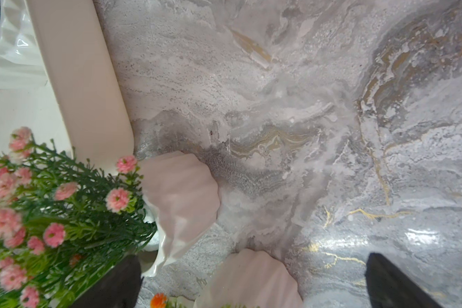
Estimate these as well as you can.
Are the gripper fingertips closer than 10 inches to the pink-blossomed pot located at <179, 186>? Yes
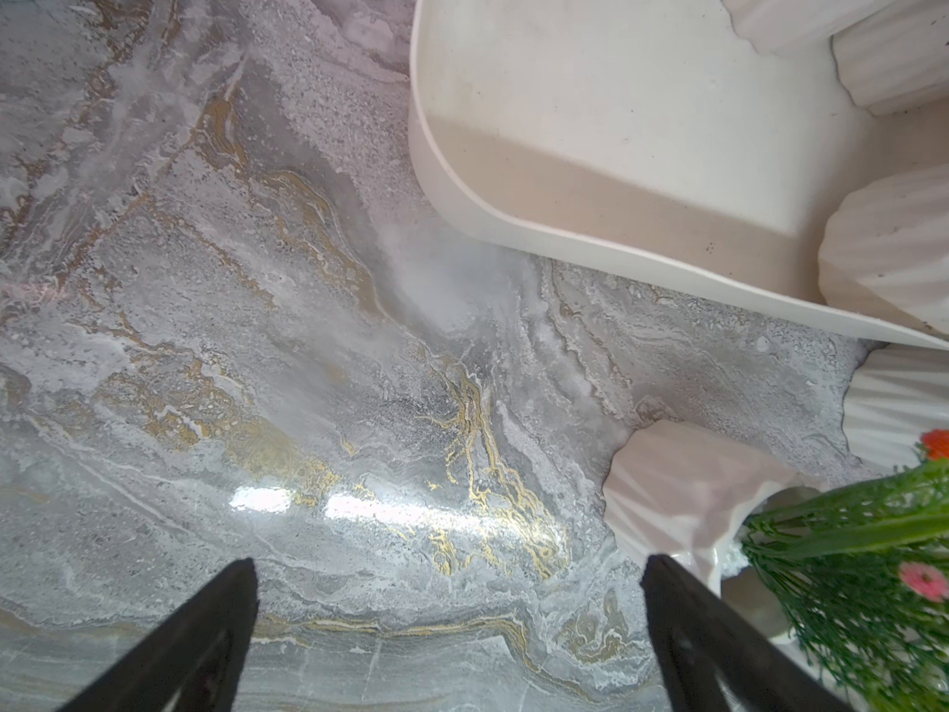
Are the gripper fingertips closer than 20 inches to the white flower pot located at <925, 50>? Yes
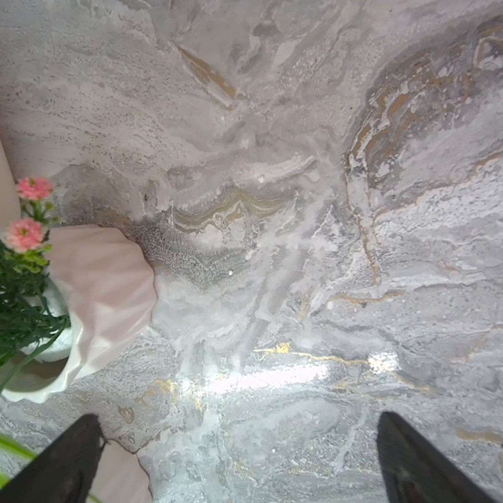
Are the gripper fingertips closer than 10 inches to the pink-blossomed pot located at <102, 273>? Yes
